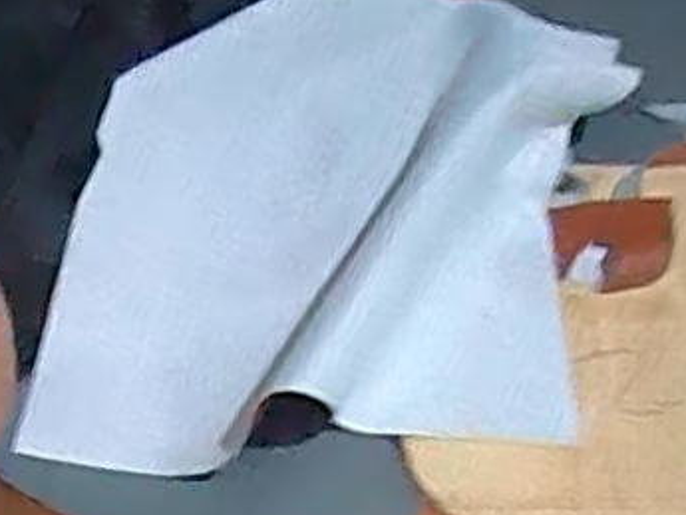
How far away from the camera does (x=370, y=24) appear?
968 millimetres

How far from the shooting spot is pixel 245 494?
65.7 centimetres

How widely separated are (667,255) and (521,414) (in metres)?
0.180

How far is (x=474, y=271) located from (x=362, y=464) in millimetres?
172

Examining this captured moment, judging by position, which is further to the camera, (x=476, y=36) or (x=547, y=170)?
(x=476, y=36)

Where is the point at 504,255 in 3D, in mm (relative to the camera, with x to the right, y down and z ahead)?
(106, 0, 810)

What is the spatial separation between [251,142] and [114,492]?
27.7cm

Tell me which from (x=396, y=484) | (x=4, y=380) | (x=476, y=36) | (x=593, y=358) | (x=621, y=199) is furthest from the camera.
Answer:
(x=476, y=36)

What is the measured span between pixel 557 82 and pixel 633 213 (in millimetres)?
106

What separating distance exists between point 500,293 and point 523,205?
0.079 metres

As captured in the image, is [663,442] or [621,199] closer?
[663,442]

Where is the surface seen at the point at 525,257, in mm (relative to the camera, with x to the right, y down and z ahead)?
(121, 1, 814)

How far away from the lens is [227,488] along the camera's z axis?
659 mm

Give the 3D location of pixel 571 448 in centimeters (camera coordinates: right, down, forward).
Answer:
(13.2, 11.1, 70.1)

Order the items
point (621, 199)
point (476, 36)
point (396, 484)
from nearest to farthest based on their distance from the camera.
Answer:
point (396, 484)
point (621, 199)
point (476, 36)

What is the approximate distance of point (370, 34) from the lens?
96.1 centimetres

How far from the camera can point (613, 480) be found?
2.261 feet

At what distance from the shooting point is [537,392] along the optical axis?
729mm

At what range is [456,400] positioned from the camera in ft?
2.326

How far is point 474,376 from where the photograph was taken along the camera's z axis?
2.373 ft

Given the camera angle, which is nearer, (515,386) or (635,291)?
(515,386)

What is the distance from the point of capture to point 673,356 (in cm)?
76.7

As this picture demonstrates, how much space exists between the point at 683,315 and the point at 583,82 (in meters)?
0.174
